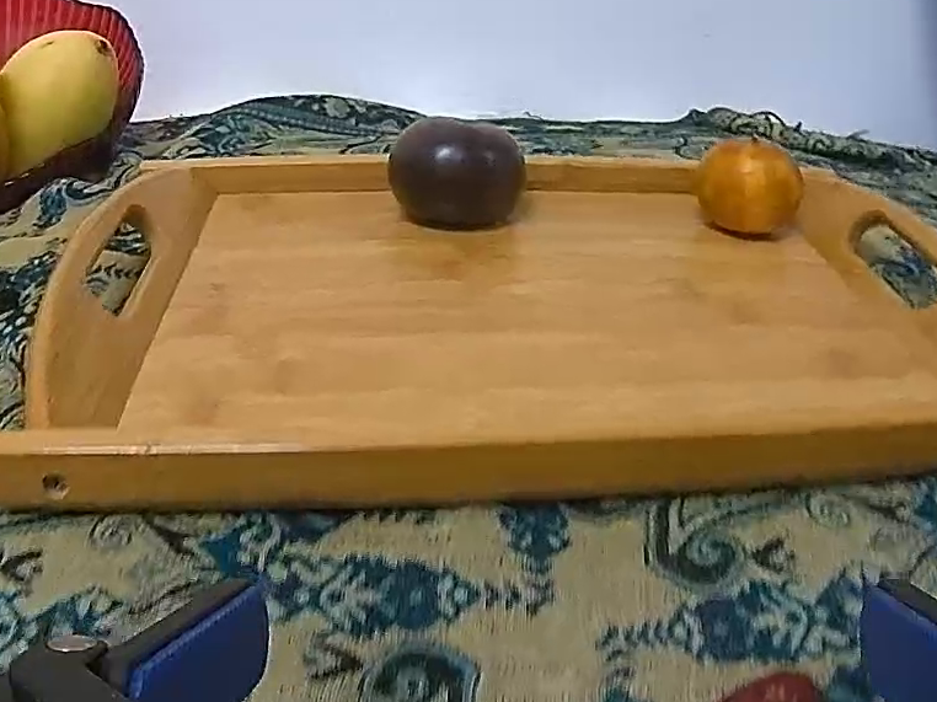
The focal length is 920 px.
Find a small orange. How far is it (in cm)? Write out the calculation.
Location: (748, 185)
Opposite edges: (695, 186), (802, 186)
Size in the image = 802 − 695 = 107 px
Real size ≈ 5.2 cm
Distance from the camera = focal length × real size / size in the image = 920 × 5.2 / 107 = 44.7 cm
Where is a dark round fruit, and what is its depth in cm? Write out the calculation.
Location: (454, 173)
Opposite edges: (387, 166), (524, 183)
Size in the image = √((524 − 387)² + (183 − 166)²) = 138 px
Real size ≈ 6.5 cm
Distance from the camera = focal length × real size / size in the image = 920 × 6.5 / 138 = 43.3 cm
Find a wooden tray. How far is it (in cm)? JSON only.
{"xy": [304, 346], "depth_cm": 32.6}
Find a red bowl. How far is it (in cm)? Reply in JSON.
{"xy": [4, 17], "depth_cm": 54.9}
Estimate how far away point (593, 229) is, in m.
0.442
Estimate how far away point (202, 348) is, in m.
0.318
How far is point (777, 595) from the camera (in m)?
0.254
